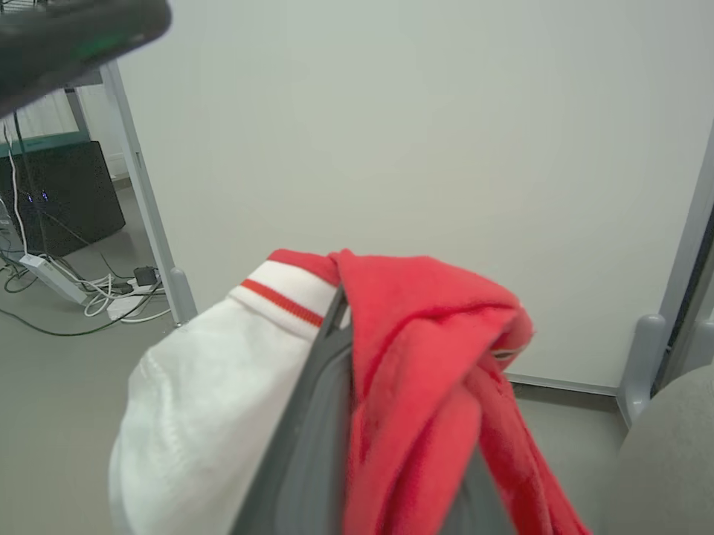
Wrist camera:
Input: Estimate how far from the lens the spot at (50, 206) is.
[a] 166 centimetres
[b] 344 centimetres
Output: [a] 166 centimetres
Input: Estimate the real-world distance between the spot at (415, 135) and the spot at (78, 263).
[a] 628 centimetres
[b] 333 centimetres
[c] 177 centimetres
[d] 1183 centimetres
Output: [c] 177 centimetres
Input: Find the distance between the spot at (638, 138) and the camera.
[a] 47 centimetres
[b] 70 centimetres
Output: [a] 47 centimetres
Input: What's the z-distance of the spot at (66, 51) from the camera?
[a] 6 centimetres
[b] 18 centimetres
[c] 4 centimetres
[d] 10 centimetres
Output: [d] 10 centimetres
